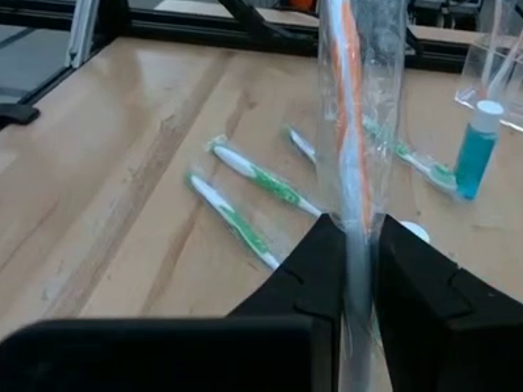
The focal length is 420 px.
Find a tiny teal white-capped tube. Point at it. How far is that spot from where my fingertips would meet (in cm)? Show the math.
Where the fingertips would meet: at (354, 229), depth ~ 10.9 cm
Tiny teal white-capped tube: at (477, 144), depth ~ 36.2 cm
Forward = object depth - fingertip depth = 36.2 - 10.9 = 25.3 cm
Right of the fingertips ~ 13.0 cm
Down from the fingertips ~ -2.9 cm
Straight-line distance = sqrt(forward**2 + right**2 + down**2) = sqrt(25.3**2 + 13.0**2 + (-2.9)**2) = 28.6 cm
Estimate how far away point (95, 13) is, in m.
0.566
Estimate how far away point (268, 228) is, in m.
0.344
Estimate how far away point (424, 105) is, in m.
0.527
